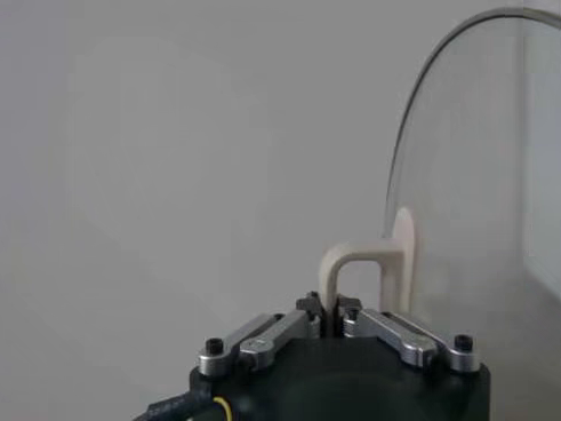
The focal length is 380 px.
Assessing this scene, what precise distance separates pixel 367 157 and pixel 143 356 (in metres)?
0.496

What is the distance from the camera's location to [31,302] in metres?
0.653

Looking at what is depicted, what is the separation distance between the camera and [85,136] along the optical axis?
564 mm

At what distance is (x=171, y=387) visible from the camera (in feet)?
2.154

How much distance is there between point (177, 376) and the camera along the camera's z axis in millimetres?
650

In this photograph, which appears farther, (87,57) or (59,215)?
(59,215)

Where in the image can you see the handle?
(362, 265)

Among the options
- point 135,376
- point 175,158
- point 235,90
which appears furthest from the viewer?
point 135,376

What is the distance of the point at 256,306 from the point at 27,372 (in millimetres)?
443

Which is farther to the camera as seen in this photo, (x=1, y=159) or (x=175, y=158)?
(x=1, y=159)

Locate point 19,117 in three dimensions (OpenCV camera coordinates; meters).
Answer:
(-0.379, -0.136, 0.573)

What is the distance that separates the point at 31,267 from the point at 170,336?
252 mm

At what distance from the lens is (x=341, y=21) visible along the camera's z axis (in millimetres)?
475

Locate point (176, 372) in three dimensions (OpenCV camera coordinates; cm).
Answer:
(-17.6, 27.5, 64.9)

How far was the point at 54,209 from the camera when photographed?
23.69 inches

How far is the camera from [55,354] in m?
0.674

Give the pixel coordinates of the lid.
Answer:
[534, 172]

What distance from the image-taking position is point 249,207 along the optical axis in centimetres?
55.6

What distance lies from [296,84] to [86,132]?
312mm
